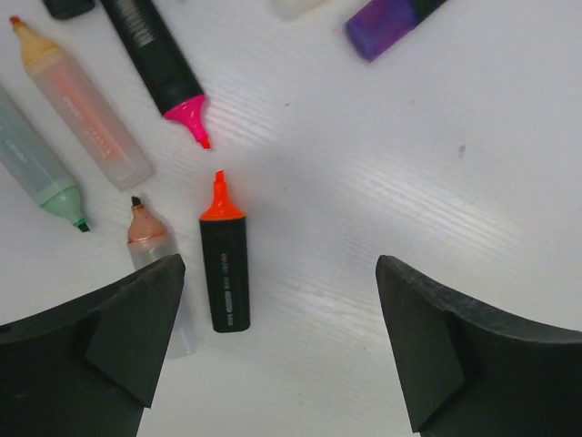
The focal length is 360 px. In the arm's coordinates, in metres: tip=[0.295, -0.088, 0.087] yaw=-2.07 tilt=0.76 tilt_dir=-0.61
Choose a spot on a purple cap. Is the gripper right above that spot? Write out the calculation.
Purple cap: pixel (383, 22)
Where the gripper would land: (272, 234)
Error right in the picture ≈ 0.061 m
Error up in the picture ≈ 0.118 m
Picture right, in the arm's axes = (cos(yaw), sin(yaw)) = (cos(-2.07), sin(-2.07)) = (-0.479, -0.878)
Picture up, in the arm's axes = (-sin(yaw), cos(yaw)) = (0.878, -0.479)
Move = error right * picture right + error up * picture up = 0.061 * (-0.479, -0.878) + 0.118 * (0.878, -0.479) = (0.074, -0.110) m
Target = tip + move = (0.295, -0.088) + (0.074, -0.110) = (0.369, -0.198) m
Length of the move = sqrt(0.074^2 + (-0.110)^2) = 0.133 m
Lined up (within 0.02 m)? 0.133 >= 0.02, so no
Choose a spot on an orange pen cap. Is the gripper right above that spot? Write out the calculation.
Orange pen cap: pixel (223, 209)
Where the gripper would land: (272, 234)
Error right in the picture ≈ -0.028 m
Error up in the picture ≈ 0.016 m
Picture right, in the arm's axes = (cos(yaw), sin(yaw)) = (cos(-2.07), sin(-2.07)) = (-0.479, -0.878)
Picture up, in the arm's axes = (-sin(yaw), cos(yaw)) = (0.878, -0.479)
Move = error right * picture right + error up * picture up = -0.028 * (-0.479, -0.878) + 0.016 * (0.878, -0.479) = (0.027, 0.017) m
Target = tip + move = (0.295, -0.088) + (0.027, 0.017) = (0.322, -0.071) m
Length of the move = sqrt(0.027^2 + 0.017^2) = 0.032 m
Lined up (within 0.02 m)? 0.032 >= 0.02, so no
